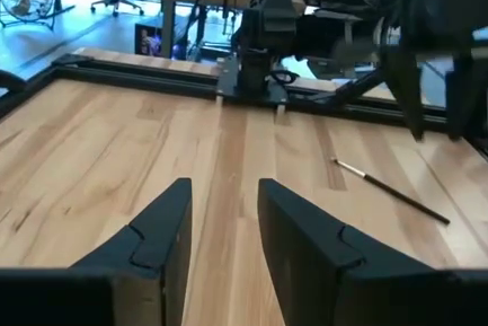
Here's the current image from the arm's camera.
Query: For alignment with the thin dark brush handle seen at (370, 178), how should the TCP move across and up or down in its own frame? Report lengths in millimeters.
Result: 218 millimeters to the right, then 161 millimeters down.
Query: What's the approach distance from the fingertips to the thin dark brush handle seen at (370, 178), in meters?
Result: 0.328 meters.
